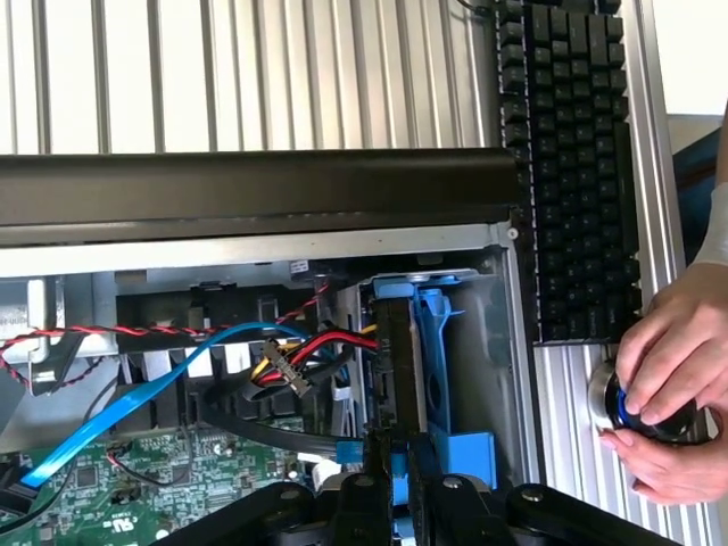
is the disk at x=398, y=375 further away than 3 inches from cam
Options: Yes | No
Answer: Yes
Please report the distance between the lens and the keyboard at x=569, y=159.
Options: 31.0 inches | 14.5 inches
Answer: 14.5 inches
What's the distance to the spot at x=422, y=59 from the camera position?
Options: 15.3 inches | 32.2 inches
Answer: 15.3 inches
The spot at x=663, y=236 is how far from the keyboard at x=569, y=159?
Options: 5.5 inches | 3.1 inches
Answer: 5.5 inches
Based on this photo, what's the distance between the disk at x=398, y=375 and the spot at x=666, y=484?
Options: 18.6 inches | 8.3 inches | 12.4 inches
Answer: 12.4 inches
